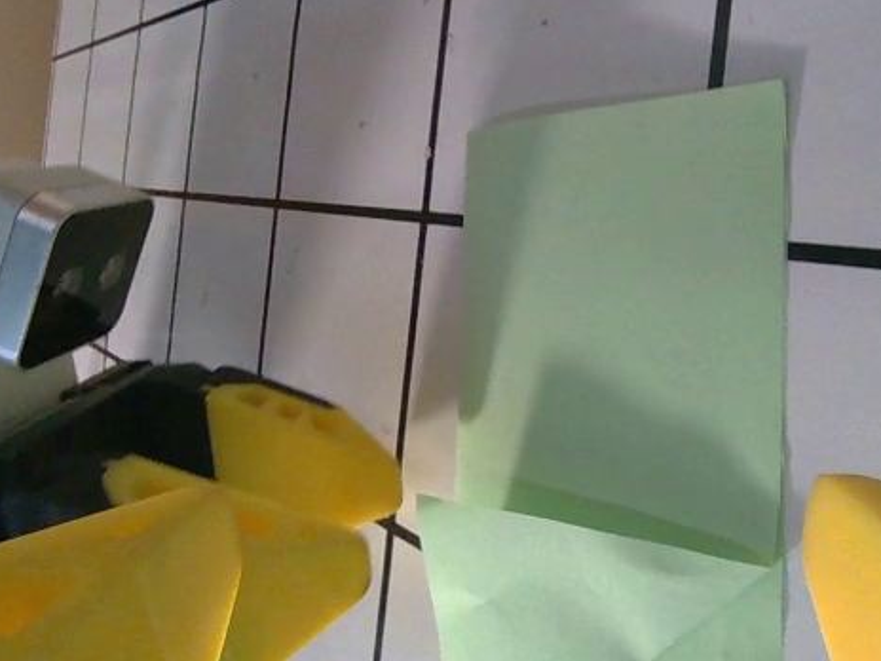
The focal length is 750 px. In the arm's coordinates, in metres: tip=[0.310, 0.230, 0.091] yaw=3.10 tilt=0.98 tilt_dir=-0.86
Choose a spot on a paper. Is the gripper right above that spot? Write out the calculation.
Paper: at (627, 223)
Spot straight below the gripper: (803, 468)
Offset right in the picture ≈ -0.037 m
Offset up in the picture ≈ 0.056 m
Picture right, in the arm's axes = (cos(yaw), sin(yaw)) = (cos(3.10), sin(3.10)) = (-0.999, 0.042)
Picture up, in the arm's axes = (-sin(yaw), cos(yaw)) = (-0.042, -0.999)
Move = offset right × picture right + offset up × picture up = -0.037 × (-0.999, 0.042) + 0.056 × (-0.042, -0.999) = (0.035, -0.057) m
New position = tip + move = (0.310, 0.230) + (0.035, -0.057) = (0.345, 0.173) m
Distance to move = √(0.035² + (-0.057)²) = 0.067 m
Lined up (within 0.02 m)? 0.067 ≥ 0.02, so no
